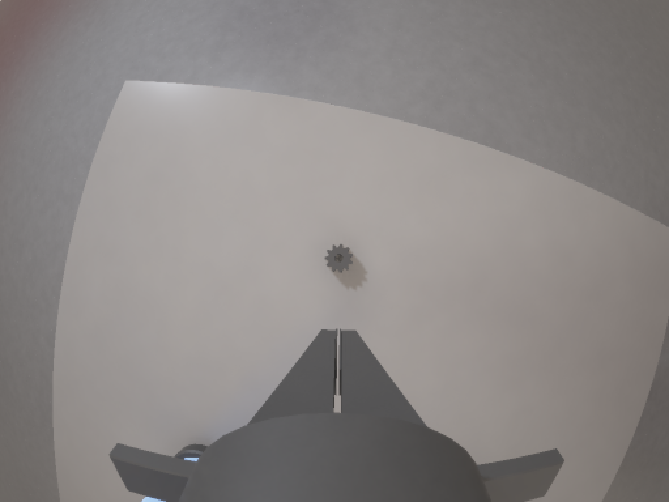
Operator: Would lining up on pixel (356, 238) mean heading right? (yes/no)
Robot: Yes
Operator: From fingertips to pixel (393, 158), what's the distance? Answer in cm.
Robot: I'd put it at 28.2 centimetres.
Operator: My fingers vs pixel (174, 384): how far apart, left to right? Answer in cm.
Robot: Something like 20.9 centimetres left.
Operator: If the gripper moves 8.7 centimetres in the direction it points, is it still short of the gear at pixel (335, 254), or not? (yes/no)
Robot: Yes
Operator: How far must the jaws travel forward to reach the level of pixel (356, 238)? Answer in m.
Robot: About 0.233 metres along the axis.
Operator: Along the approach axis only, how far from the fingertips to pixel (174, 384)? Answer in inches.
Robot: 7.3 inches from the fingertips.
